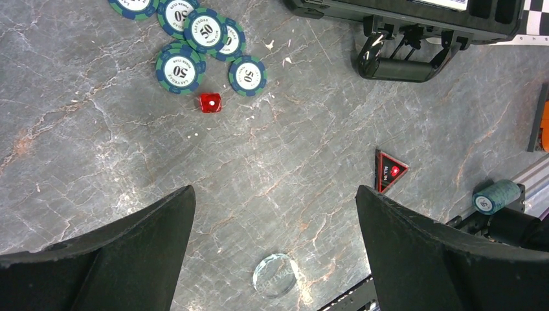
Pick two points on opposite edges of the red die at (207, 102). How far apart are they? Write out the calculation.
Physical size ≈ 2.0 cm
Edges: (199, 102), (221, 102)
Size in the image = 221 − 199 = 22 px
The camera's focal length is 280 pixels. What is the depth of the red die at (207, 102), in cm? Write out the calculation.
Depth = focal length × physical size / size in the image = 280 × 2.0 / 22 = 25.5 cm
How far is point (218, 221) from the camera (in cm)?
30.4
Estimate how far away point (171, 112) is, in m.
0.263
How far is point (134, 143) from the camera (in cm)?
25.5
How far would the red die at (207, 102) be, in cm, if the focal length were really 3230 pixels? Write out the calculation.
Depth = focal length × physical size / size in the image = 3230 × 2.0 / 22 = 293.6 cm
